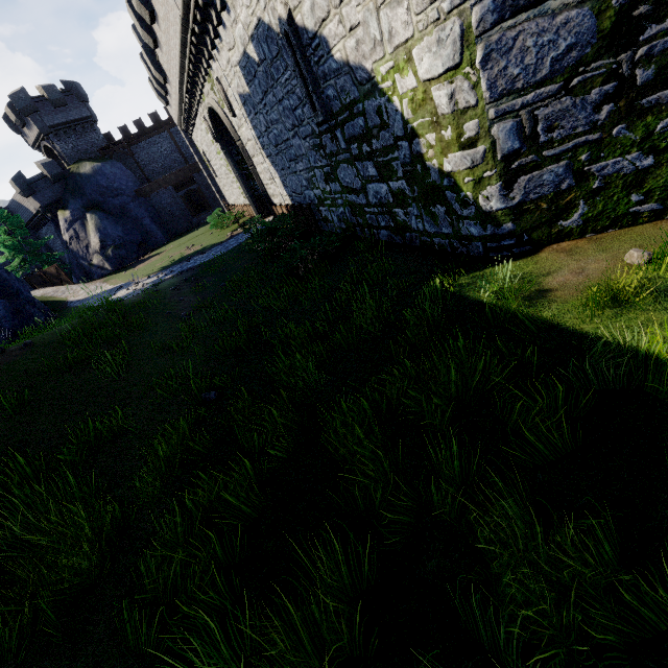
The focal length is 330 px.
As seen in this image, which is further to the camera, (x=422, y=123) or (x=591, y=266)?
(x=422, y=123)

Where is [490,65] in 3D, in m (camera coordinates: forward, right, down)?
(4.71, 2.20, -3.79)

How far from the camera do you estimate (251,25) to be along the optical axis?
936 cm

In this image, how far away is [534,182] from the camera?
17.7 feet

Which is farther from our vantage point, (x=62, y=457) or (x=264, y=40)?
(x=264, y=40)

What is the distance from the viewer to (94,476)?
4621 mm

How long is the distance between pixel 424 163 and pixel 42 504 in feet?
25.7

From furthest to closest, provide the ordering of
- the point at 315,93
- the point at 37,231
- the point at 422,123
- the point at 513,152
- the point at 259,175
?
1. the point at 37,231
2. the point at 259,175
3. the point at 315,93
4. the point at 422,123
5. the point at 513,152

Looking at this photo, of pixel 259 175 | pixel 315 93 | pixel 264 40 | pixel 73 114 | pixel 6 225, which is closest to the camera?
pixel 315 93

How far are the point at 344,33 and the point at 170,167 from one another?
44.6m

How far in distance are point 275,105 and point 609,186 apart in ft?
32.6

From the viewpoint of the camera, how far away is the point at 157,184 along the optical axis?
121 feet

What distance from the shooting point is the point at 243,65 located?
11.3m

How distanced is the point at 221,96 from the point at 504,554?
1842cm

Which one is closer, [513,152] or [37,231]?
[513,152]

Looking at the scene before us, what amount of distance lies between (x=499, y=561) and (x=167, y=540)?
3328 mm

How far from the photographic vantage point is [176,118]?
91.1ft

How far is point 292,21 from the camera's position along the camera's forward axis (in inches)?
296

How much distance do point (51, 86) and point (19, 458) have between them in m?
46.4

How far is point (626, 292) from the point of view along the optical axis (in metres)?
4.29

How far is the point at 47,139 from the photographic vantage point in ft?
114

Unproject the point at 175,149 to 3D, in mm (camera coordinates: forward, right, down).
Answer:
(42125, -19944, -23235)

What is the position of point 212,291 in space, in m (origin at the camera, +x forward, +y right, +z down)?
(12.38, -4.51, -1.57)
